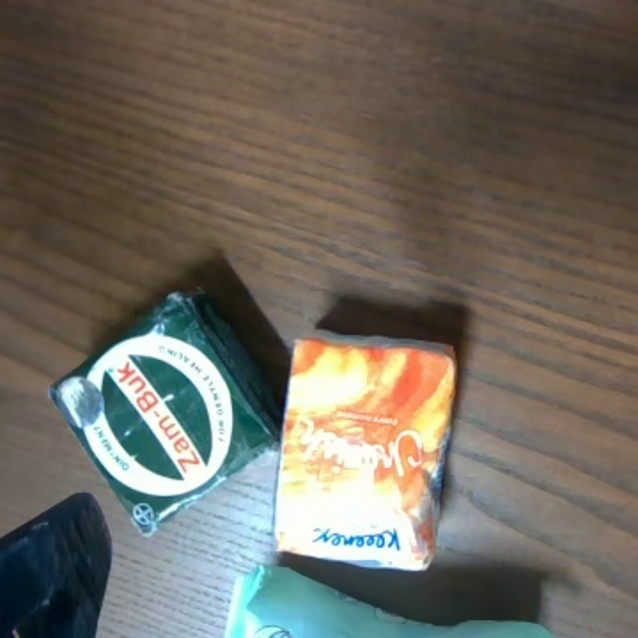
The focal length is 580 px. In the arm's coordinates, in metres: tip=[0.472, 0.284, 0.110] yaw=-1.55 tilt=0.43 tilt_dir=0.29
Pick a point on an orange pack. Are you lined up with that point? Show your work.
Orange pack: at (371, 397)
Going straight down, the gripper lands at: (417, 424)
Offset right in the image ~ -0.015 m
Offset up in the image ~ 0.008 m
Image right, in the arm's axes = (cos(yaw), sin(yaw)) = (cos(-1.55), sin(-1.55)) = (0.021, -1.000)
Image up, in the arm's axes = (-sin(yaw), cos(yaw)) = (1.000, 0.021)
Move = offset right * image right + offset up * image up = -0.015 * (0.021, -1.000) + 0.008 * (1.000, 0.021) = (0.008, 0.015) m
Goal = tip + move = (0.472, 0.284) + (0.008, 0.015) = (0.480, 0.299) m
Length of the move = sqrt(0.008**2 + 0.015**2) = 0.017 m
Lined up (within 0.02 m)? 0.017 < 0.02, so yes
